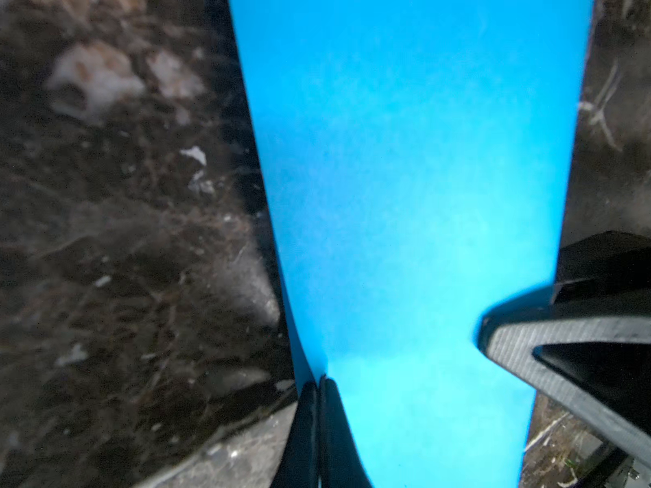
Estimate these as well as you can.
Question: How far is the paper at (395,190) from where the picture was taken?
A. 4 centimeters
B. 2 centimeters
C. 1 centimeter
D. 8 centimeters
Answer: D

Question: Say the depth of the spot at (330,98).
A. 4 centimeters
B. 11 centimeters
C. 7 centimeters
Answer: C

Question: From where this photo was taken, how far away is the spot at (493,238)?
A. 10 centimeters
B. 4 centimeters
Answer: A

Question: Say the depth of the spot at (605,150).
A. 4 centimeters
B. 8 centimeters
C. 35 centimeters
D. 16 centimeters
Answer: D

Question: How far into the scene is the spot at (529,27), counting from the camera?
A. 3 centimeters
B. 8 centimeters
C. 12 centimeters
D. 5 centimeters
Answer: B

Question: How much distance separates the camera from the spot at (462,152)?
A. 4 centimeters
B. 16 centimeters
C. 2 centimeters
D. 8 centimeters
Answer: D

Question: In this image, which is closer: the spot at (390,401) or the spot at (246,316)?
A. the spot at (246,316)
B. the spot at (390,401)
Answer: A

